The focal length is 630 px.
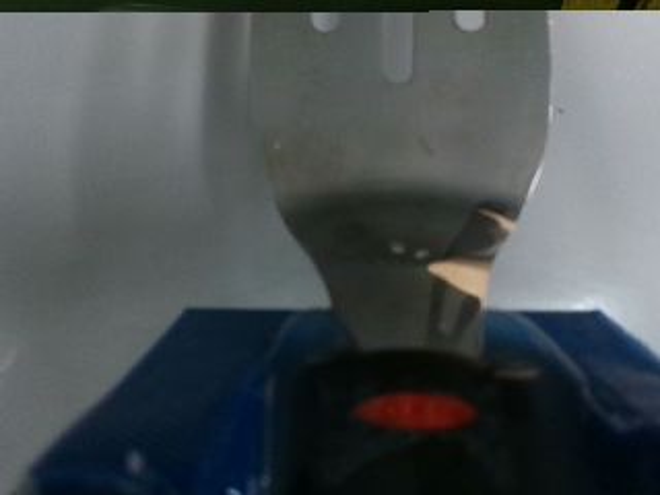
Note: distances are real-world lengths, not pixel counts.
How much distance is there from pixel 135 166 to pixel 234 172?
0.067 feet

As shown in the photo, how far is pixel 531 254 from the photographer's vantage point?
0.12 meters

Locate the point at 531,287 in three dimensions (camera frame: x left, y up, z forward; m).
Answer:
(-0.037, -0.008, 0.123)

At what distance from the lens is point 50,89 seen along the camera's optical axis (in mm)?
129

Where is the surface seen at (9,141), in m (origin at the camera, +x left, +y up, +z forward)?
(0.067, 0.021, 0.128)

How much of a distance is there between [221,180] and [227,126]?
0.44 inches

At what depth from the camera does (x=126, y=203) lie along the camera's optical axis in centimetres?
12.7

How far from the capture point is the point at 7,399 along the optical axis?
0.12m

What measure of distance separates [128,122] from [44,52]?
0.076 feet

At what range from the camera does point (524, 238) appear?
0.12 meters

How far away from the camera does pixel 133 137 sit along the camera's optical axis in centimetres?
12.8

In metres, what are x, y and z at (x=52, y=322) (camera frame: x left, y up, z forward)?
(0.056, -0.015, 0.125)

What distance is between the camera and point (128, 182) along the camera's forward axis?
128mm

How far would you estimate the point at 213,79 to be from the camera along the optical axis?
129mm

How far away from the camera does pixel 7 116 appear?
0.13 m
